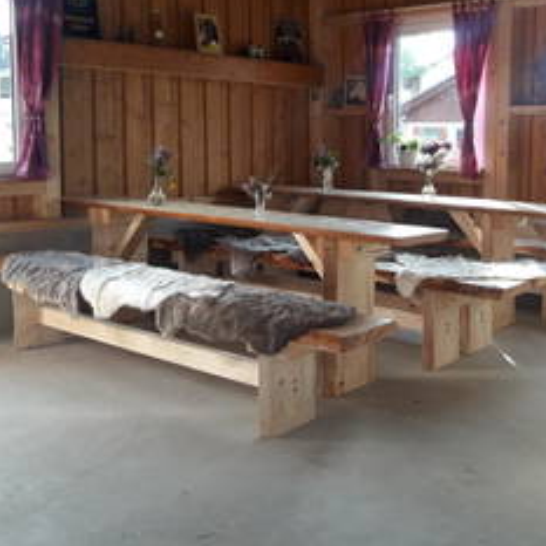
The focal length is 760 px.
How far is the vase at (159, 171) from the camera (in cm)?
430.2
